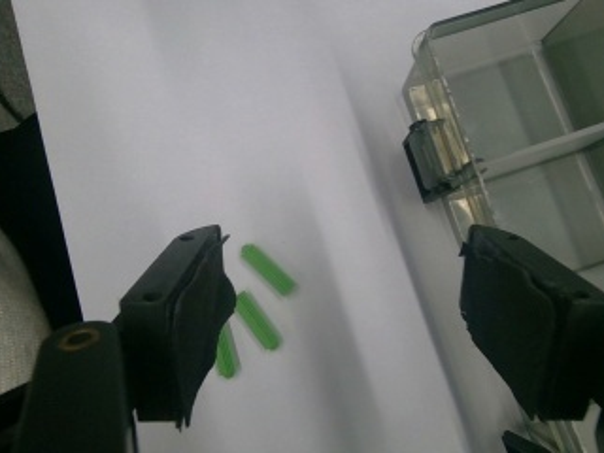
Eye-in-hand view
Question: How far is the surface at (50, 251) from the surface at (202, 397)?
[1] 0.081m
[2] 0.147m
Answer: 2

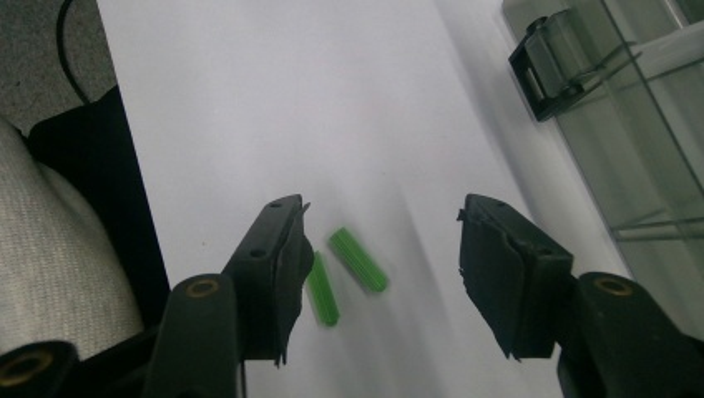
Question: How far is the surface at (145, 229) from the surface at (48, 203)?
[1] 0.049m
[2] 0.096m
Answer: 1

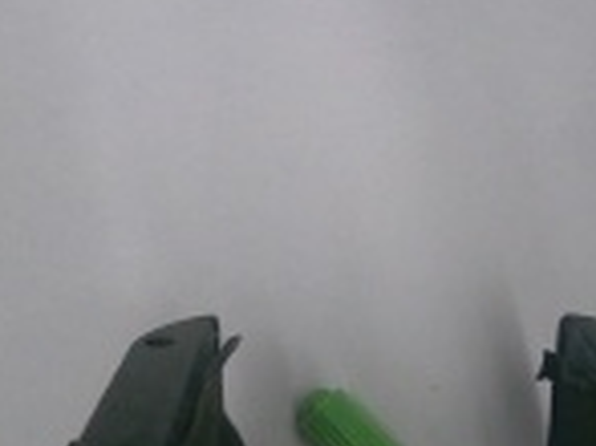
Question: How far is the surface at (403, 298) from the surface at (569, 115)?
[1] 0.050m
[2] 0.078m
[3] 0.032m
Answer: 3

